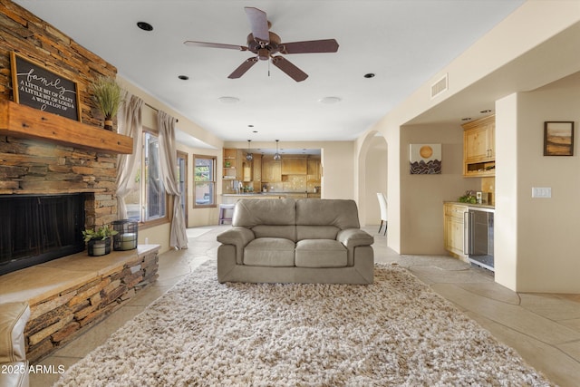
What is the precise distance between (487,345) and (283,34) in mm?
3124

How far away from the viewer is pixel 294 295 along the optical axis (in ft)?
9.27

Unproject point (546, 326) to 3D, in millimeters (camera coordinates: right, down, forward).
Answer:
(2216, 1153, 2328)

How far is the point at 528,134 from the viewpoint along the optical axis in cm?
309

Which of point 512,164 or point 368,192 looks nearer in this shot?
point 512,164

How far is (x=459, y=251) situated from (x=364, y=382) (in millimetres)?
3663

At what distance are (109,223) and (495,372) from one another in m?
3.79

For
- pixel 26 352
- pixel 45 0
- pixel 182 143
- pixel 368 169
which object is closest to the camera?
pixel 26 352

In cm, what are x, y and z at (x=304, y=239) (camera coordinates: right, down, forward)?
(20, 62, 358)

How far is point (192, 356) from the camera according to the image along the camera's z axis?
1.81 metres

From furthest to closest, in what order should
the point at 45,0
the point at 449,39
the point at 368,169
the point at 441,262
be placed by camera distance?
the point at 368,169 → the point at 441,262 → the point at 449,39 → the point at 45,0

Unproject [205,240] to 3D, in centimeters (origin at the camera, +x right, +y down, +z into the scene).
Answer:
(-187, 104, 592)

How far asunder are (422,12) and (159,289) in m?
3.81

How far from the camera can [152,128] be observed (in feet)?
14.6

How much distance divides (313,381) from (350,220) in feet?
7.82

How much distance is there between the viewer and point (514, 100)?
10.3 ft

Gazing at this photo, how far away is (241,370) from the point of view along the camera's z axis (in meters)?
1.69

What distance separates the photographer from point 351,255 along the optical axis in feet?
10.3

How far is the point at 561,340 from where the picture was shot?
2121 millimetres

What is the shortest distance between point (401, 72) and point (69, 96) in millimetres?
3772

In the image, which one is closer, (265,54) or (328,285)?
(265,54)

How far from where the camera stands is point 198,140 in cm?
667

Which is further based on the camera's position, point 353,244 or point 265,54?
point 353,244
